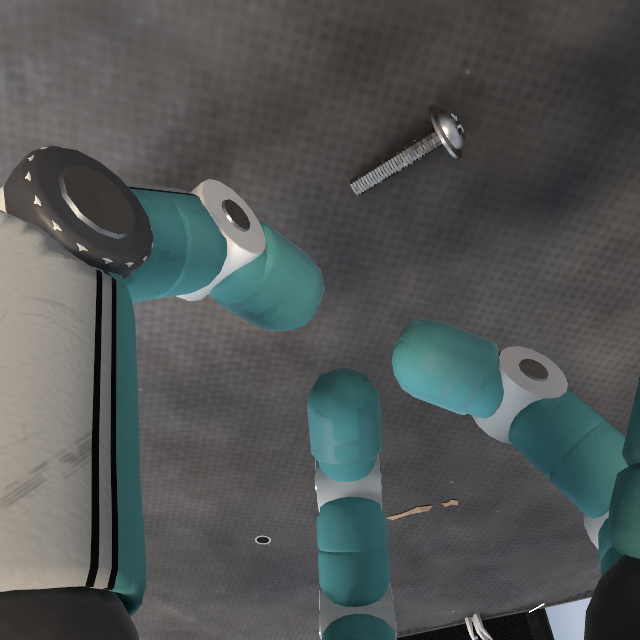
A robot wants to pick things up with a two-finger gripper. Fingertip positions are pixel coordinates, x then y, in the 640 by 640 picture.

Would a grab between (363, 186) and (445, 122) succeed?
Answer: No

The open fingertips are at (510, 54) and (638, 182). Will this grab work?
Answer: No

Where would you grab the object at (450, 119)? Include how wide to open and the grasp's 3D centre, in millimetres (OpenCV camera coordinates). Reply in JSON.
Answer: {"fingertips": [[312, 232], [512, 63]], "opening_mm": 75, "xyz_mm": [25, -49, 172]}

